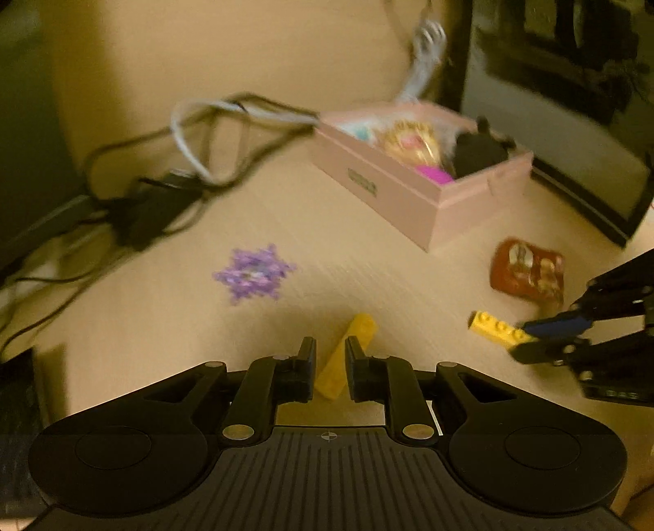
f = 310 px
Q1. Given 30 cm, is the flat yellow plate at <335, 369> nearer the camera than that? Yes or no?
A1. Yes.

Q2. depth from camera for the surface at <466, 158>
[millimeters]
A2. 297 mm.

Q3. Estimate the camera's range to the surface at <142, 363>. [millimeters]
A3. 189 mm.

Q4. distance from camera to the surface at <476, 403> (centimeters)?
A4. 6.6 cm.

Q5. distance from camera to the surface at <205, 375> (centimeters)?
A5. 8.2 cm.

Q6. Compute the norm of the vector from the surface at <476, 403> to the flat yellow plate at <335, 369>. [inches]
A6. 5.1 in.

